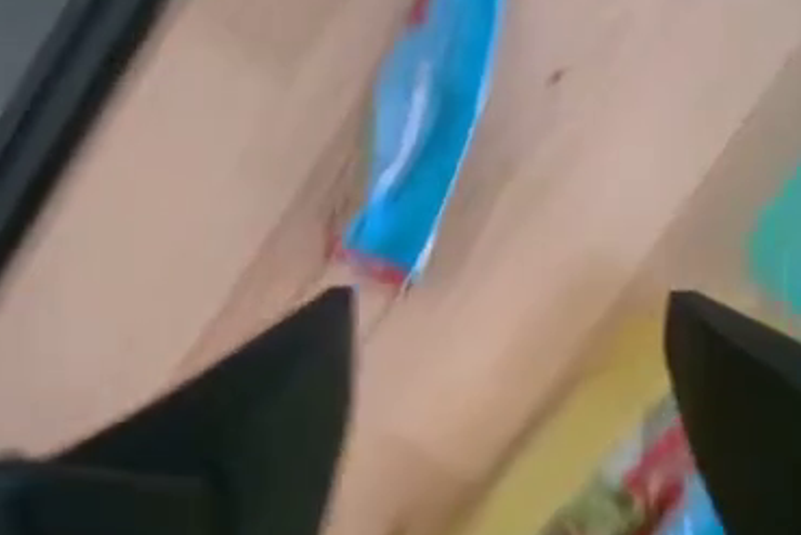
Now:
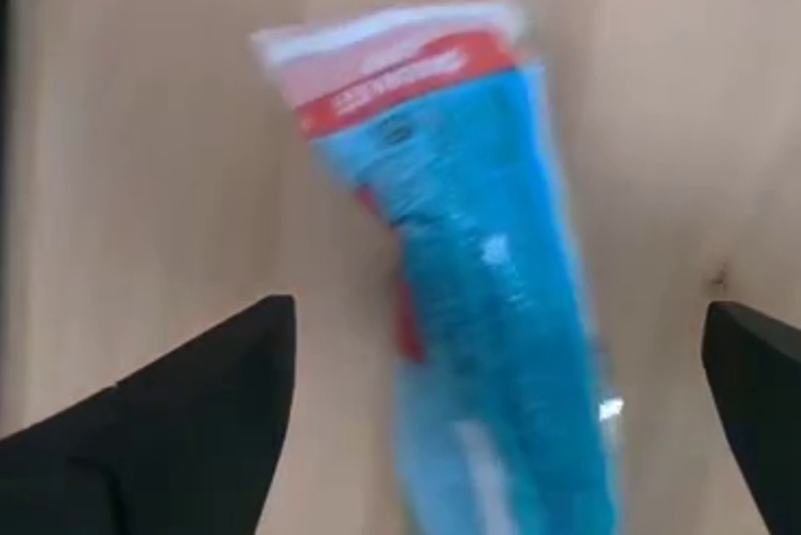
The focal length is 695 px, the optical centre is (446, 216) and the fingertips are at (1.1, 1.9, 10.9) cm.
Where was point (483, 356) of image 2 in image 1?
[452, 35]
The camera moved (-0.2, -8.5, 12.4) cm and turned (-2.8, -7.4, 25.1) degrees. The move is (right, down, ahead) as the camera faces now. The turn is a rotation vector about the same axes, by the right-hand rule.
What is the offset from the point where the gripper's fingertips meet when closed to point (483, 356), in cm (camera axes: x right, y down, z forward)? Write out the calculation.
Match in image 1: (452, 35)
Lens distortion: small
Without the rotation = (452, 35) rotated by (2.8, 7.4, -25.1) degrees = (454, -6)
Disparity in y = -6 - 356 = -362 px
Pixels from centre = -6 - 216 = -222 px
Depth = (focal length * move down - pixels from centre * move ahead) / disparity = (695 * (-8.5) - (-222) * 12.4) / (-362) = (-5907.5 - (-2752.8)) / (-362) = -3154.7 / (-362) = 8.7 cm
Right of the camera = (x - centre x) * depth / focal length = (483 - 446) * 8.7 / 695 = 0.5 cm
Down from the camera = (y - centre y) * depth / focal length = (356 - 216) * 8.7 / 695 = 1.8 cm
From the fingertips = (right, down, depth) - fingertips = (0.5, 1.8, 8.7) - (1.1, 1.9, 10.9) = (-0.6, -0.1, -2.2) cm
Between the fingers? yes
